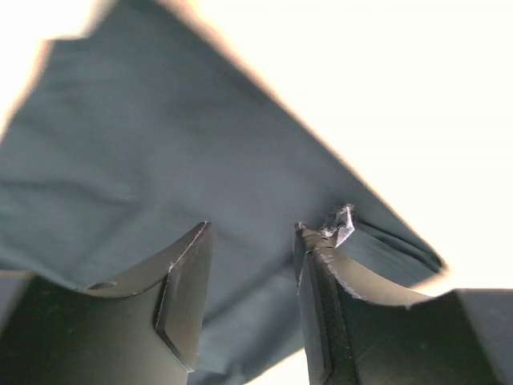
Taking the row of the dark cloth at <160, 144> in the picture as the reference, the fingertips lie below it.
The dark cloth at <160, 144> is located 9 cm from the end effector's fingertips.
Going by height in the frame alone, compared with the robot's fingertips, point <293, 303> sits lower.
